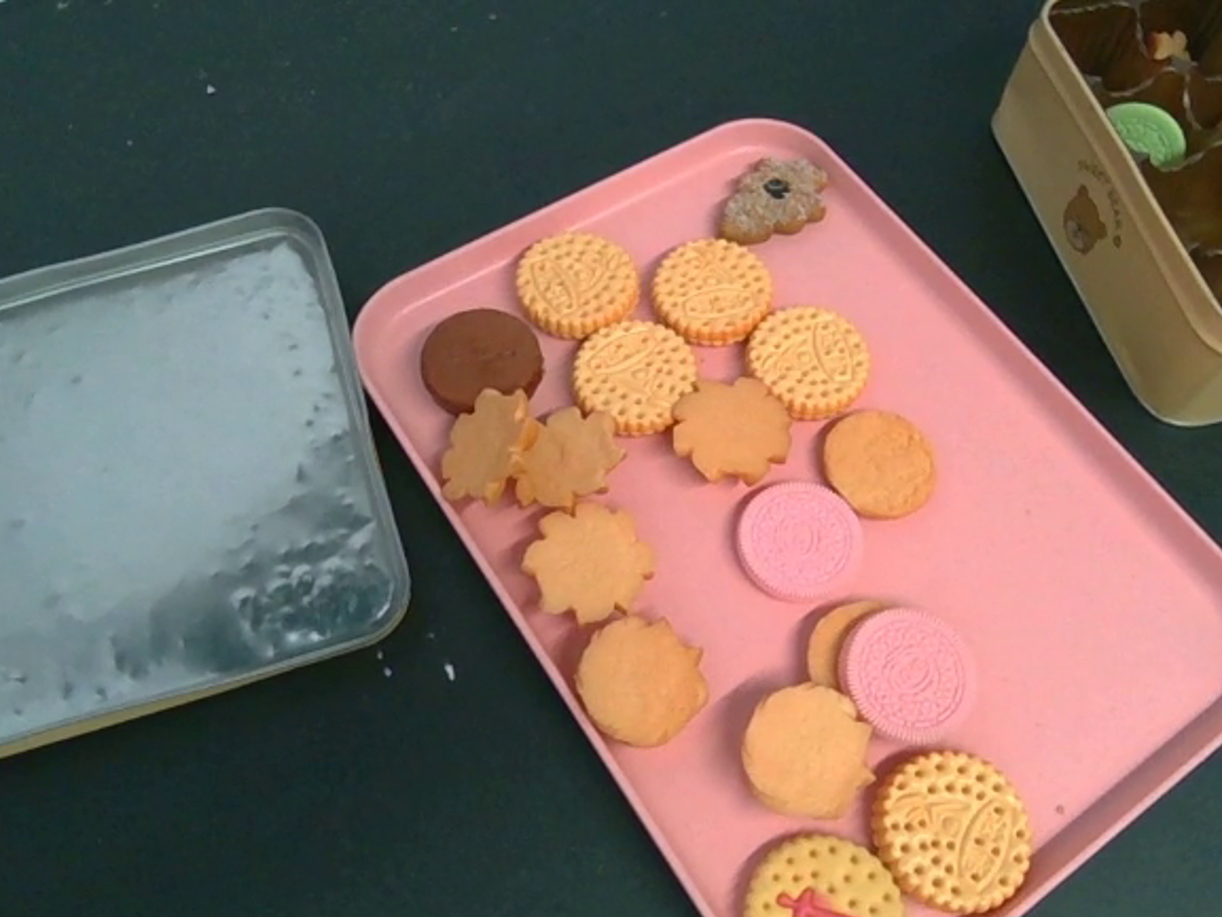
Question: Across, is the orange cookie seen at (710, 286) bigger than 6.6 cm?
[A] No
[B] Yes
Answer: A

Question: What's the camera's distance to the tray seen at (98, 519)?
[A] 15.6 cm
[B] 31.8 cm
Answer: B

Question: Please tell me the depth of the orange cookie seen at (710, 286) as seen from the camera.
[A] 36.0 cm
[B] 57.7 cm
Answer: A

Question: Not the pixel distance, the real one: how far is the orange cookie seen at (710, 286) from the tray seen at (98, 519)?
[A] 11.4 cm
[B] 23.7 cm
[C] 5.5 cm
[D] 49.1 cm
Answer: B

